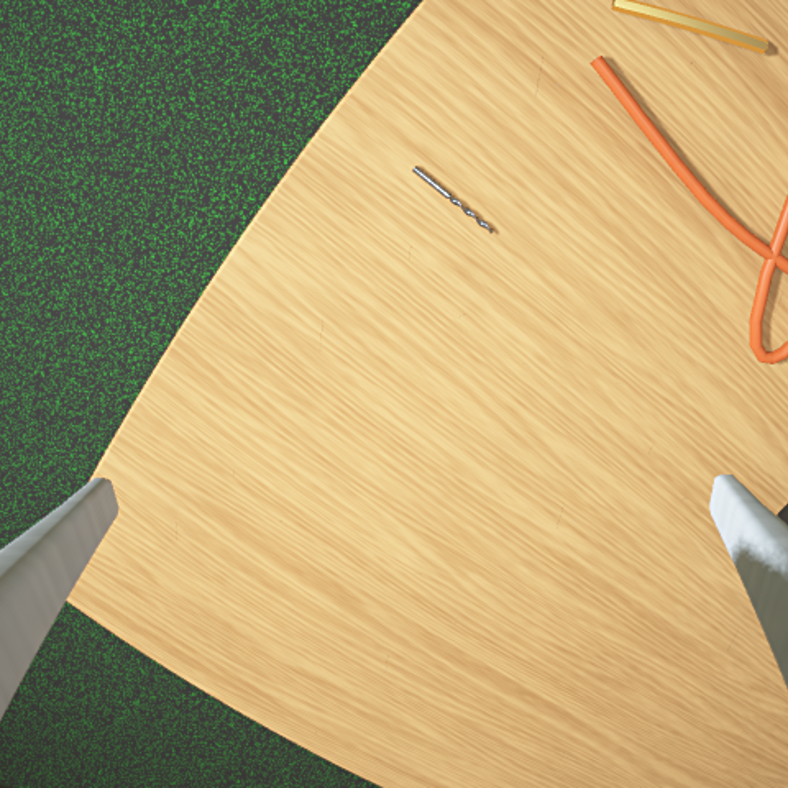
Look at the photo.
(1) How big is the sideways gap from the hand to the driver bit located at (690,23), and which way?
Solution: The left/right displacement of the driver bit located at (690,23) relative to the tool tip is 11.3 cm to the right.
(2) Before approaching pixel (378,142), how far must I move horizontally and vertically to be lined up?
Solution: The in-plane displacement between the gripper axis and pixel (378,142) amounts to 3.2 cm to the left and 2.8 cm up.
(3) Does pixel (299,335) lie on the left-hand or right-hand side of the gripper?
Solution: With the gripper as reference, pixel (299,335) sits to the left.
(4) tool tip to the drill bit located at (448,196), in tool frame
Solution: The end effector reaches the drill bit located at (448,196) with its fingertips after moving 0.2 cm to the right, 0.2 cm up and 24.9 cm forward.
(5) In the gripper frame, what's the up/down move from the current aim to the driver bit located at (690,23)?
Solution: In the eye-in-hand camera, the up/down gap between the gripper's aim and the driver bit located at (690,23) is 9.0 cm up.
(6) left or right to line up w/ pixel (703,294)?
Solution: From the hand's current position, pixel (703,294) is to the right.
